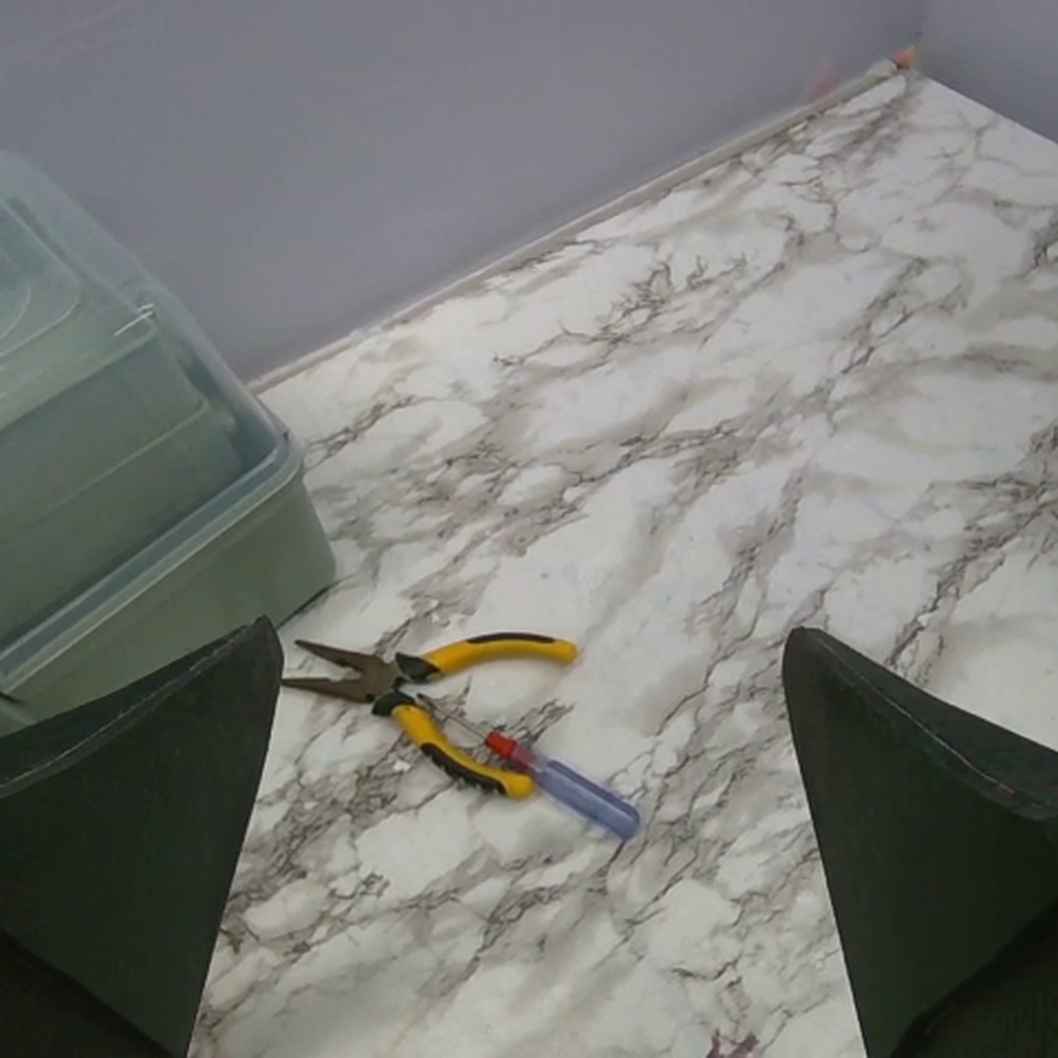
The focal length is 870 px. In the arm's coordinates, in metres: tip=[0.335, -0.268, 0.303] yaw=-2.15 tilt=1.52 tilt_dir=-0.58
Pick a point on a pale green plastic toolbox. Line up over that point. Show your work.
Pale green plastic toolbox: pixel (84, 505)
Spot straight below the gripper: (624, 970)
Offset right in the picture ≈ -0.216 m
Offset up in the picture ≈ 0.157 m
Picture right, in the arm's axes = (cos(yaw), sin(yaw)) = (cos(-2.15), sin(-2.15)) = (-0.547, -0.837)
Picture up, in the arm's axes = (-sin(yaw), cos(yaw)) = (0.837, -0.547)
Move = offset right * picture right + offset up * picture up = -0.216 * (-0.547, -0.837) + 0.157 * (0.837, -0.547) = (0.250, 0.095) m
New position = tip + move = (0.335, -0.268) + (0.250, 0.095) = (0.585, -0.173) m
Length of the move = sqrt(0.250^2 + 0.095^2) = 0.267 m
Lined up to begin with (within 0.02 m)? 0.267 >= 0.02, so no
